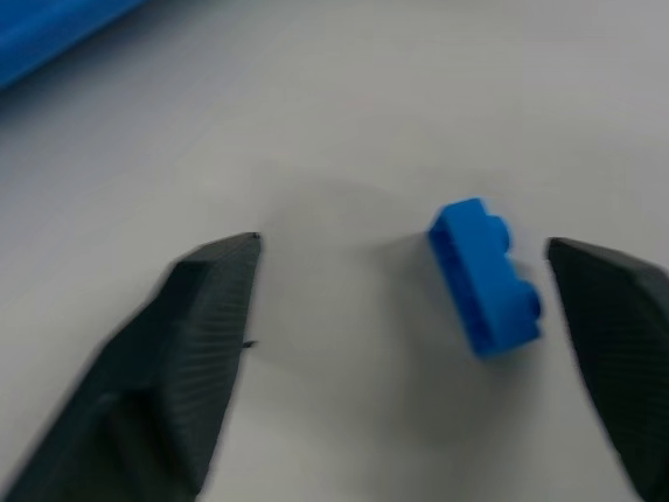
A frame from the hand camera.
the small blue studded plastic brick at pixel <487, 276> length: 1.3 inches
